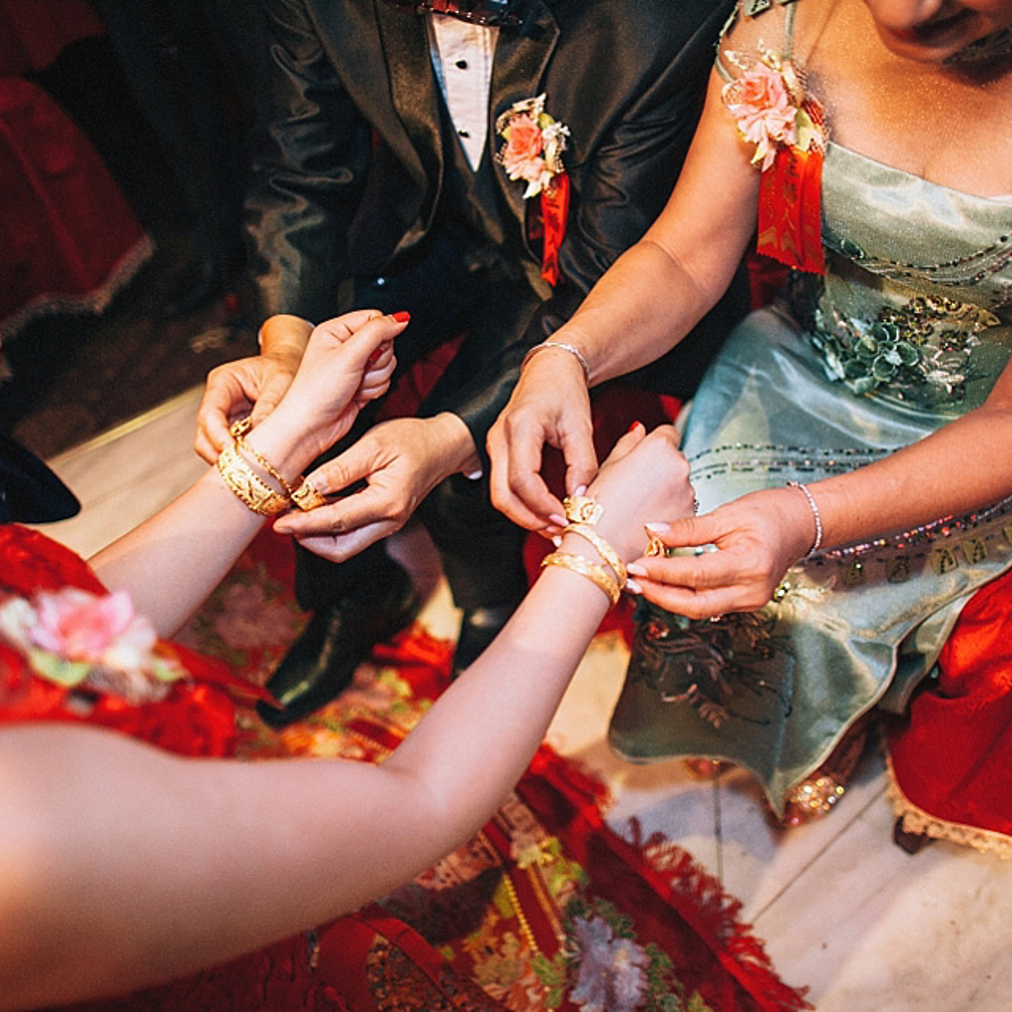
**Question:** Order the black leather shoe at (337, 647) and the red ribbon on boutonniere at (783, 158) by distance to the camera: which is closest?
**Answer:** the red ribbon on boutonniere

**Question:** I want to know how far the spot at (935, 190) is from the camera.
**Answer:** 72.2 centimetres

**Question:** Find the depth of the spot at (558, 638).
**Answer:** 60.7 centimetres

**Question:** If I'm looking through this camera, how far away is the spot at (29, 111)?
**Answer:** 152.0 centimetres

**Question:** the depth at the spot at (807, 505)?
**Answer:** 71.9 centimetres

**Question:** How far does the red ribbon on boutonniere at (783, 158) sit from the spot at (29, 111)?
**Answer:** 121.1 centimetres

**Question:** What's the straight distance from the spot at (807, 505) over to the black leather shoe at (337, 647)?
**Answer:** 55.7 centimetres

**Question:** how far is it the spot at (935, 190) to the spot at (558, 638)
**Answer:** 40.2 centimetres

